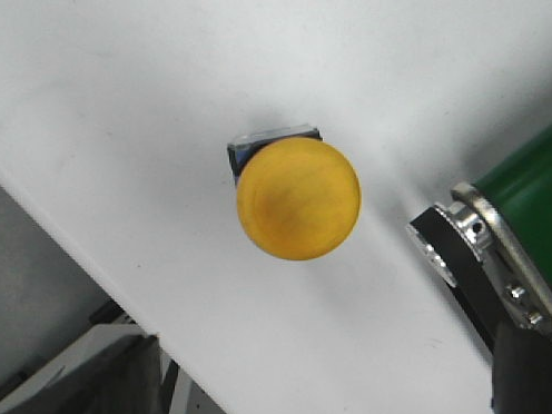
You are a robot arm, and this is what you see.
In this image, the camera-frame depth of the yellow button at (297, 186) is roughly 16.3 cm.
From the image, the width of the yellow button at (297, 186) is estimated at 3.7 cm.
